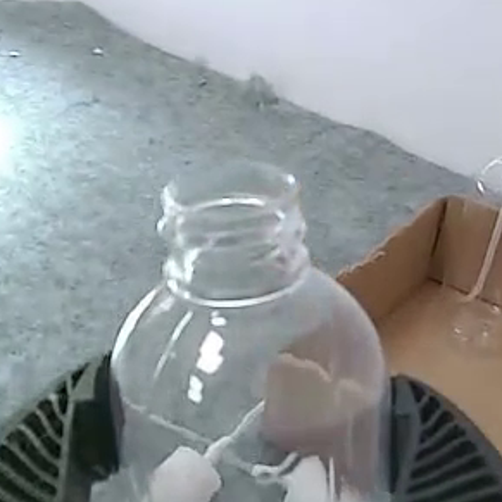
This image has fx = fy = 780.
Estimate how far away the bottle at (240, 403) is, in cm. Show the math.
Actual size ~ 4.0 cm
Edge pixels: (123, 405), (387, 401)
Size in the image = sqrt((387 - 123)**2 + (405 - 401)**2) = 264 px
Depth = focal length * actual size / size in the image = 780 * 4.0 / 264 = 11.8 cm
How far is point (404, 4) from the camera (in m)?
0.533
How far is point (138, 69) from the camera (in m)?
0.635
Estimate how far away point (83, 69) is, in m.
0.621
